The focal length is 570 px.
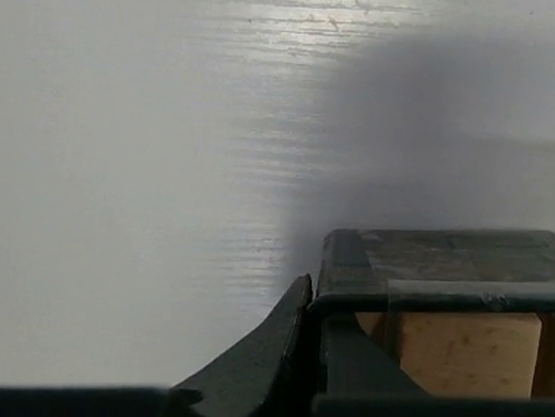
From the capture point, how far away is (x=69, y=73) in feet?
0.583

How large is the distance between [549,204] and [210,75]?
10.9 centimetres

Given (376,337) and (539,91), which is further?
(539,91)

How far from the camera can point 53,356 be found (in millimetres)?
202

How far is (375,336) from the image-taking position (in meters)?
0.120

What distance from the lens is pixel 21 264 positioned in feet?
0.642

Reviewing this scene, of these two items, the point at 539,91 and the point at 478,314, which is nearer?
the point at 478,314

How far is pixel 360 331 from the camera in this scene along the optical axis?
10.5 centimetres

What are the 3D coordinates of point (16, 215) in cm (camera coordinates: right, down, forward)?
(-8.3, 0.2, 19.1)

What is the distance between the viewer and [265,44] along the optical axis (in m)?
0.167

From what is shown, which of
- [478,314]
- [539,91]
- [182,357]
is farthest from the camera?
[182,357]

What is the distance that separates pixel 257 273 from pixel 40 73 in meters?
0.089

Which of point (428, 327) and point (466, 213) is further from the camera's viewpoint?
point (466, 213)

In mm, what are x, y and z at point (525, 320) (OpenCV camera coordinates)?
(54, 24, 118)

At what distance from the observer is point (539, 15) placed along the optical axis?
15.3 cm

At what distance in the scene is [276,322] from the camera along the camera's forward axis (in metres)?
0.110

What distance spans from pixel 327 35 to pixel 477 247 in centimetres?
7.3

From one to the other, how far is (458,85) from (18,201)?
141 mm

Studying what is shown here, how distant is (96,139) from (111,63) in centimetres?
2.3

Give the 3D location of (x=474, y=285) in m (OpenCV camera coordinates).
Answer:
(0.042, 0.016, 0.117)

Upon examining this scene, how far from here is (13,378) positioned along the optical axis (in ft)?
0.680

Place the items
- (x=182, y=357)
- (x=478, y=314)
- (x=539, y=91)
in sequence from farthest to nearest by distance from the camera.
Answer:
(x=182, y=357) > (x=539, y=91) > (x=478, y=314)

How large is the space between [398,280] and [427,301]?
0.011 metres
